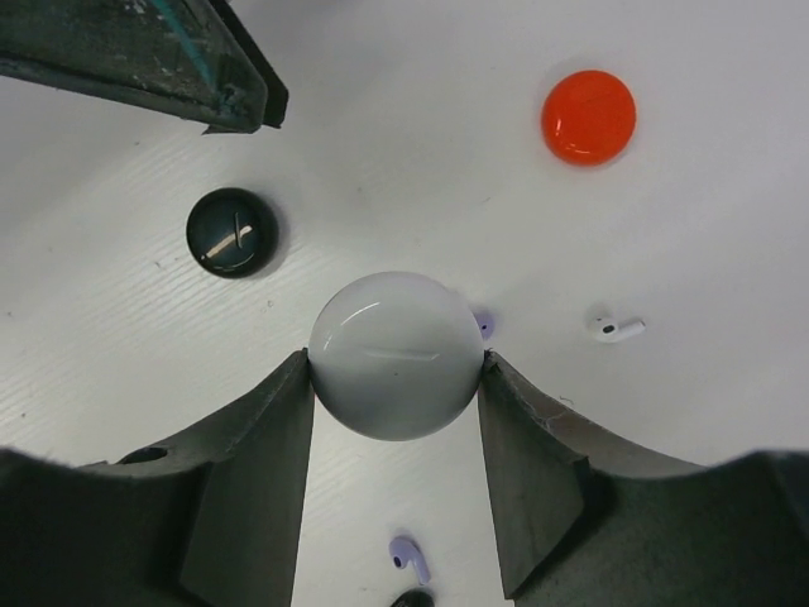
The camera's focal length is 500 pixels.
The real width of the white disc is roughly 0.047 m.
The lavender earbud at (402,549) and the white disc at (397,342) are 0.197 m apart.
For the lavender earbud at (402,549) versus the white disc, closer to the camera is the white disc.
